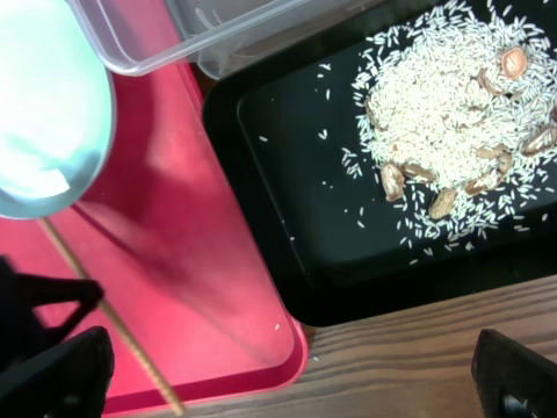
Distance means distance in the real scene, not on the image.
- spatial distance pixel (91,256) to pixel (447,132): 12.6 inches.
- d(pixel (325,269), pixel (279,317)): 2.5 inches.
- pixel (447,132) depth estimate: 9.6 inches.
- depth of pixel (128,55): 7.4 inches.
- lens-to-pixel (279,317) distance: 12.8 inches.
- range pixel (494,282) to pixel (176,232): 9.7 inches.
- pixel (176,232) depth: 12.8 inches.
- pixel (325,269) distance to camera: 11.9 inches.
